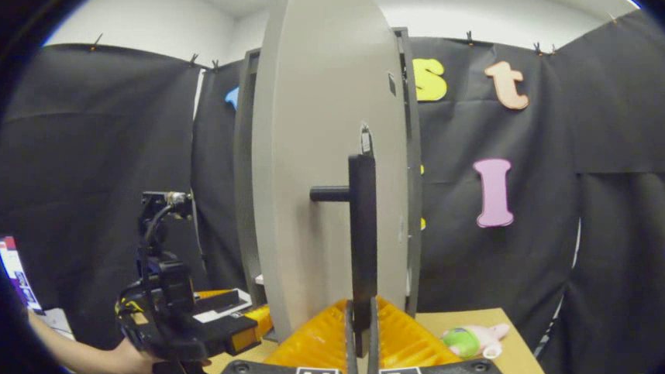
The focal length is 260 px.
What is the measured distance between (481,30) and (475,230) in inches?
47.00

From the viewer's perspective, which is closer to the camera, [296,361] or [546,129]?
[296,361]

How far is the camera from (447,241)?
0.911 meters

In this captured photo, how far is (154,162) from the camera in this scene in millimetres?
943

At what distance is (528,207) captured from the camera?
0.820 metres

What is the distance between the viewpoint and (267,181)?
11.2 centimetres

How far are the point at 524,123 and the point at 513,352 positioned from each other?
1028 mm

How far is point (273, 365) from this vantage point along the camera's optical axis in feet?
0.206

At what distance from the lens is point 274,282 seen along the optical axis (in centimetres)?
11.1

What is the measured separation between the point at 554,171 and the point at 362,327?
1.176 meters

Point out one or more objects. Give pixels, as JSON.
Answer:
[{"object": "door", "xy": [318, 152]}]

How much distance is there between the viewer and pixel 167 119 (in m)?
1.011

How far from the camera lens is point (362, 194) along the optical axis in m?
0.122

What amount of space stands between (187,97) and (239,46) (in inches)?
22.96

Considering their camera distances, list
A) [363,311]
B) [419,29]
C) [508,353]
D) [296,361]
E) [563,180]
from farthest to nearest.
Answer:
[419,29], [563,180], [508,353], [363,311], [296,361]

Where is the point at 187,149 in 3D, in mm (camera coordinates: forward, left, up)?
(1148, 763, 236)

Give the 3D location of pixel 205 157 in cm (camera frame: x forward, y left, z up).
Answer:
(118.1, 65.8, 18.1)

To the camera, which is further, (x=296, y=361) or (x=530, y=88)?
(x=530, y=88)
